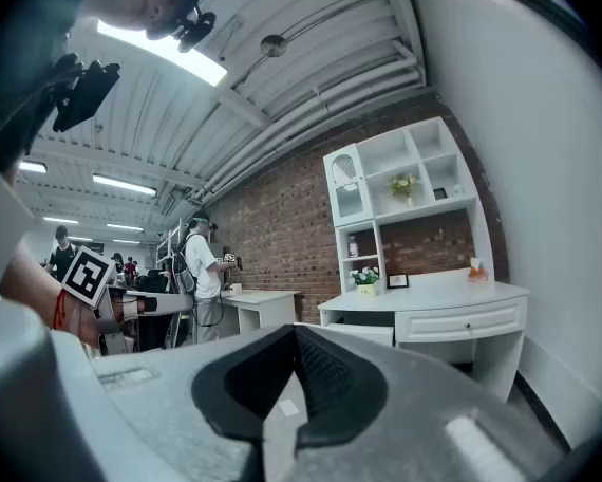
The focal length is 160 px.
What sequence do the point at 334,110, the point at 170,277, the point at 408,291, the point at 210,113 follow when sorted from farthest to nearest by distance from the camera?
1. the point at 210,113
2. the point at 334,110
3. the point at 170,277
4. the point at 408,291

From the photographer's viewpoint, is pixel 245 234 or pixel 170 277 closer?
pixel 170 277

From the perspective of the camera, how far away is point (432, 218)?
1.07 meters

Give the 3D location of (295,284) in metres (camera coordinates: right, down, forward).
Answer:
(-0.063, 0.486, 1.729)

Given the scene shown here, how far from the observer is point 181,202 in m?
3.02

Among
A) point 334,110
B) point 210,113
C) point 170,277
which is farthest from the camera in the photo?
point 210,113

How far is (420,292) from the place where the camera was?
2.678 ft

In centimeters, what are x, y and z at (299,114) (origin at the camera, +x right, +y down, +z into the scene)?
(-0.7, -133.3, 143.7)

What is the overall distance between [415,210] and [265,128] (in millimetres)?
1941

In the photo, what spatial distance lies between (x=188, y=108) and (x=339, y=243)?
235.7cm

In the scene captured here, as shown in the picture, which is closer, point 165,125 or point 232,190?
point 165,125

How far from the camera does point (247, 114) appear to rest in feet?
5.04

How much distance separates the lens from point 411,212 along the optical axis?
96.8 centimetres

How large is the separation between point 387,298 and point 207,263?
4.618 ft

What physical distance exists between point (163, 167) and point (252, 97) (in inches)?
81.75

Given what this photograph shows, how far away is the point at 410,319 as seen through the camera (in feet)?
1.87

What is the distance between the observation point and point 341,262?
3.761 ft

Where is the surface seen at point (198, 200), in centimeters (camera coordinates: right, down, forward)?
(-216.8, -86.9, 296.6)

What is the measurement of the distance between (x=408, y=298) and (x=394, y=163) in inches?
43.17

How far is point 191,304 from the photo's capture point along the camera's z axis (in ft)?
0.68

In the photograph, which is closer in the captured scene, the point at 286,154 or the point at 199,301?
the point at 199,301

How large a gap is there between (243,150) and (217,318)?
200.9cm

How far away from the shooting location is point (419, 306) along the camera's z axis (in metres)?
0.58
